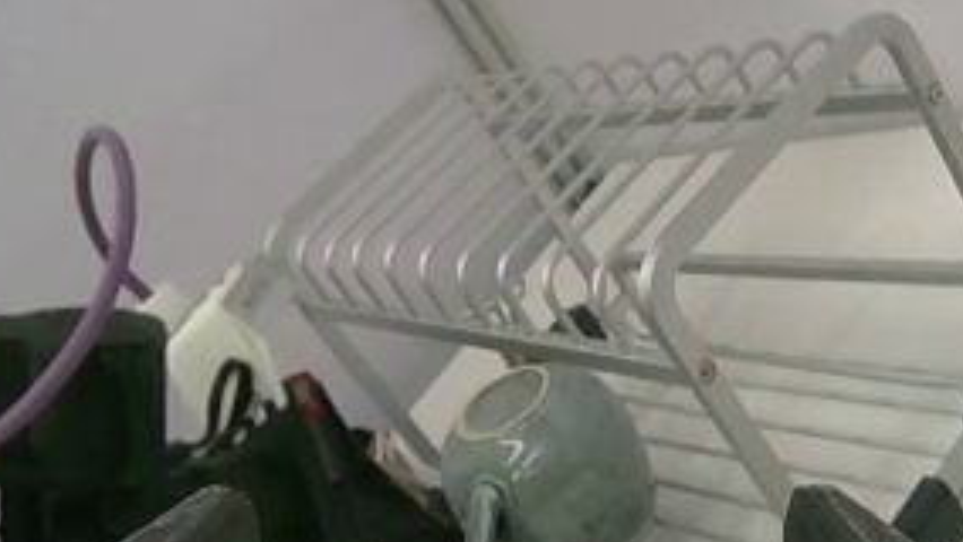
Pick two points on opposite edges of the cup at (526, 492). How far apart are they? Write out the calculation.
Real size ≈ 9.9 cm
Edges: (455, 510), (649, 463)
Size in the image = √((649 − 455)² + (510 − 463)²) = 200 px
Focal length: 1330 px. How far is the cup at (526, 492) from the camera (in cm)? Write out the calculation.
Distance from the camera = focal length × real size / size in the image = 1330 × 9.9 / 200 = 65.8 cm
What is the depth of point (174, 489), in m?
0.494
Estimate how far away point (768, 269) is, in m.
0.680
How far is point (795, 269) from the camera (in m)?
0.666
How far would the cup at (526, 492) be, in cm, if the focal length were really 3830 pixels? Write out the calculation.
Distance from the camera = focal length × real size / size in the image = 3830 × 9.9 / 200 = 189.6 cm
